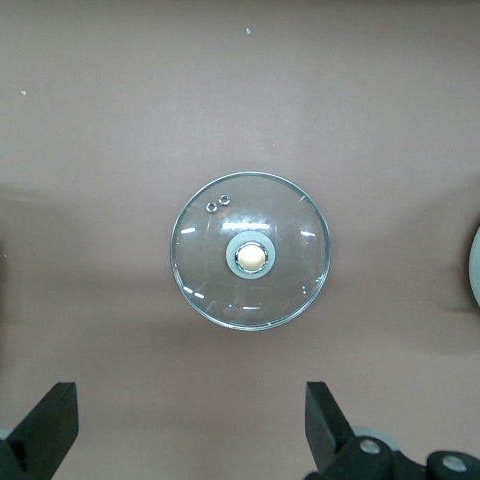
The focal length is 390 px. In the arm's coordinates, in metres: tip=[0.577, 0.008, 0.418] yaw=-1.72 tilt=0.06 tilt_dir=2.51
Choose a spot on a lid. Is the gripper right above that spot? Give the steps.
Lid: at (250, 237)
Going straight down, the gripper lands at: (218, 245)
Error right in the picture ≈ 0.048 m
Error up in the picture ≈ 0.013 m
Picture right, in the arm's axes = (cos(yaw), sin(yaw)) = (cos(-1.72), sin(-1.72)) = (-0.149, -0.989)
Picture up, in the arm's axes = (-sin(yaw), cos(yaw)) = (0.989, -0.149)
Move = error right × picture right + error up × picture up = 0.048 × (-0.149, -0.989) + 0.013 × (0.989, -0.149) = (0.006, -0.049) m
Goal = tip + move = (0.577, 0.008) + (0.006, -0.049) = (0.583, -0.041) m
Distance to move = √(0.006² + (-0.049)²) = 0.049 m
Lined up (within 0.02 m)? 0.049 ≥ 0.02, so no
